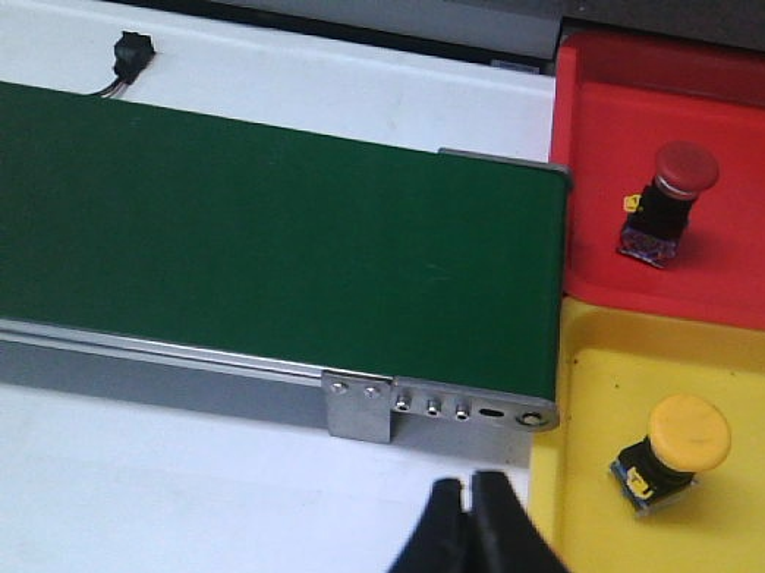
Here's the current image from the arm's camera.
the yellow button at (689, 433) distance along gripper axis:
19 centimeters
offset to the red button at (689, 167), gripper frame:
right 12 centimeters, then up 2 centimeters, then forward 32 centimeters
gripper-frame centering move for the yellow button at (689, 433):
right 10 centimeters, then down 9 centimeters
